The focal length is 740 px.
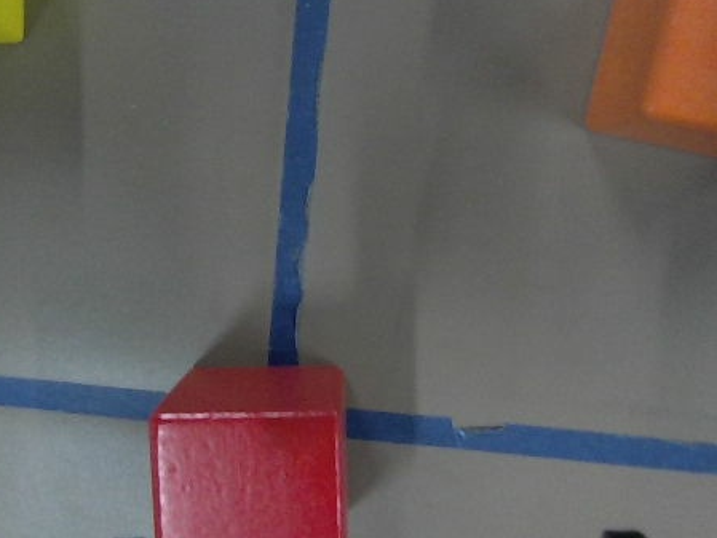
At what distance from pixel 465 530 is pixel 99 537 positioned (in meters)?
0.119

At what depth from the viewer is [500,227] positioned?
0.227m

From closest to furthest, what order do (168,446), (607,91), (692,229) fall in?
(168,446) → (607,91) → (692,229)

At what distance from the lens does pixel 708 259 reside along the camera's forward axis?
22.8 centimetres

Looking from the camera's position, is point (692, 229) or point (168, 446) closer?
point (168, 446)

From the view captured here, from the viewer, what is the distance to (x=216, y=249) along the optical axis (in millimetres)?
228

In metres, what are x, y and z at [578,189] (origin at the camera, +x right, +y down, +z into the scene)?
(0.065, -0.024, 0.226)

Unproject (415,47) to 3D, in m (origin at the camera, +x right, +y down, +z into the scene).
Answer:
(0.017, -0.065, 0.222)

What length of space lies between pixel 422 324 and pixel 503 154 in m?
0.057

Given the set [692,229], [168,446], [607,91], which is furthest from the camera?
[692,229]

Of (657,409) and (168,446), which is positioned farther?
(657,409)

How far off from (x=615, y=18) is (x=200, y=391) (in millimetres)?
156

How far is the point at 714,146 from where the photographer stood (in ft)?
0.661

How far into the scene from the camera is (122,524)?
0.238 metres

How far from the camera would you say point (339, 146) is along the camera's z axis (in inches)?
8.85

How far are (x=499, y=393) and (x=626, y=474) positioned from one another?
4.7 centimetres

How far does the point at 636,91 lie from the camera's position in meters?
0.184

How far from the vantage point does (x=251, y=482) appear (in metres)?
0.185

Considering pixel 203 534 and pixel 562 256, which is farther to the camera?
pixel 562 256

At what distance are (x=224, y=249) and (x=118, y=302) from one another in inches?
1.49

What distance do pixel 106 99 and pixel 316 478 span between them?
129 millimetres

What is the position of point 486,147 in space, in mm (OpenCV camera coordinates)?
(38, -36, 225)

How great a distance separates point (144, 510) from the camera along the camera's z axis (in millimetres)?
237
